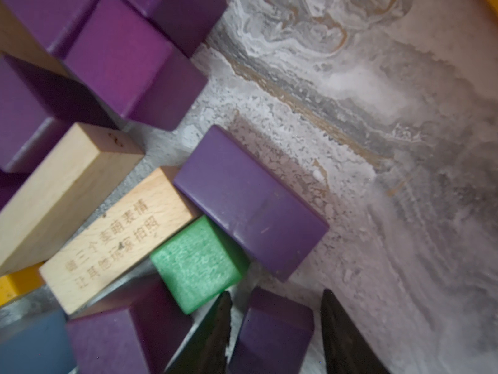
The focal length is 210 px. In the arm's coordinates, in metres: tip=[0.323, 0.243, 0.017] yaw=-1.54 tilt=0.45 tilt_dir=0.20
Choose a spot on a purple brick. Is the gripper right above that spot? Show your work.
Purple brick: at (272, 333)
Spot straight below the gripper: (273, 303)
Error right in the image ~ 0.001 m
Error up in the image ~ -0.003 m
Image right, in the arm's axes = (cos(yaw), sin(yaw)) = (cos(-1.54), sin(-1.54)) = (0.031, -1.000)
Image up, in the arm's axes = (-sin(yaw), cos(yaw)) = (1.000, 0.031)
Move = error right * image right + error up * image up = 0.001 * (0.031, -1.000) + (-0.003) * (1.000, 0.031) = (-0.003, -0.001) m
Target = tip + move = (0.323, 0.243) + (-0.003, -0.001) = (0.320, 0.242) m
Length of the move = sqrt((-0.003)**2 + (-0.001)**2) = 0.003 m
Lined up (within 0.02 m)? 0.003 < 0.02, so yes
